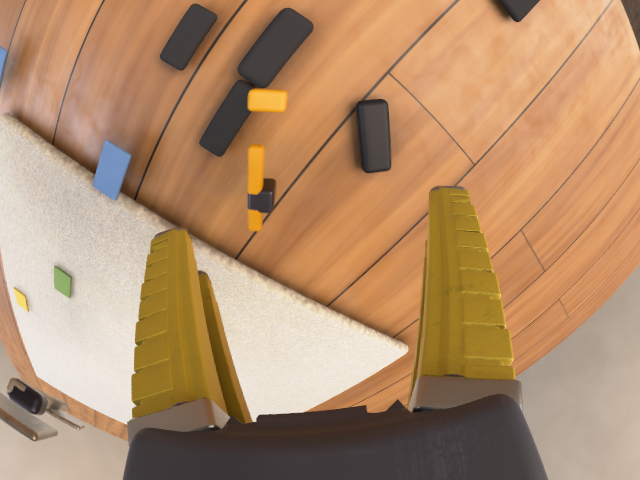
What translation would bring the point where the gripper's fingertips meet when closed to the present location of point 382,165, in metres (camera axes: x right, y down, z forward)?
(0.055, -0.060, 0.072)

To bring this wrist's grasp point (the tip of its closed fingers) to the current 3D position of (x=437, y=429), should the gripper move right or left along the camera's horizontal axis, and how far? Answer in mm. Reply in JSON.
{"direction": "right", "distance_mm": 27}

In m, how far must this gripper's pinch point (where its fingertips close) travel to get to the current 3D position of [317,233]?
0.122

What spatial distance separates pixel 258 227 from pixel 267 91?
93 millimetres

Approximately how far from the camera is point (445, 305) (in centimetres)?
7.2

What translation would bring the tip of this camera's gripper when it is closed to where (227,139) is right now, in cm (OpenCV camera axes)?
(-6.6, -7.7, 5.4)

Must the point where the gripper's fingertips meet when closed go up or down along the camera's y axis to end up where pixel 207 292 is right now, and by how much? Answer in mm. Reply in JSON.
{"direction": "down", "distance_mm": 27}

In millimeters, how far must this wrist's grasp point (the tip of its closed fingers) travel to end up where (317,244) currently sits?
129

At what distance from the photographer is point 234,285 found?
0.274 metres

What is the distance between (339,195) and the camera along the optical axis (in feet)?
0.813

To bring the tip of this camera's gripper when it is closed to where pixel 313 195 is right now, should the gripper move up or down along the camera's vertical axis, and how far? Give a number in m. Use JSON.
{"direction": "up", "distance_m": 0.039}

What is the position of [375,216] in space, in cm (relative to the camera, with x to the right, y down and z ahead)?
(5.2, -2.2, 26.2)

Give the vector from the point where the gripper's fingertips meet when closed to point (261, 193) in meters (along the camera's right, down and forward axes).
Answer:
(-0.033, -0.030, 0.034)

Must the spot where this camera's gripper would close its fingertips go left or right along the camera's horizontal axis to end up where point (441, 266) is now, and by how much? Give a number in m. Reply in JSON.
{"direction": "right", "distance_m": 0.044}

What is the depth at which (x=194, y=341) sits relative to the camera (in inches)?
2.92

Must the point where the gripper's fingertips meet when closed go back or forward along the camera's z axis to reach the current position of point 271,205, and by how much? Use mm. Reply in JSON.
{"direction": "forward", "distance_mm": 40}

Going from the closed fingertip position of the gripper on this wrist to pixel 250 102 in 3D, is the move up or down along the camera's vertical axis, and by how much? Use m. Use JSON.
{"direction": "up", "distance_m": 0.076}

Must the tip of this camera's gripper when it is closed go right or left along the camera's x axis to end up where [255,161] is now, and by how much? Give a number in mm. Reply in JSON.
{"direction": "left", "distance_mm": 35}
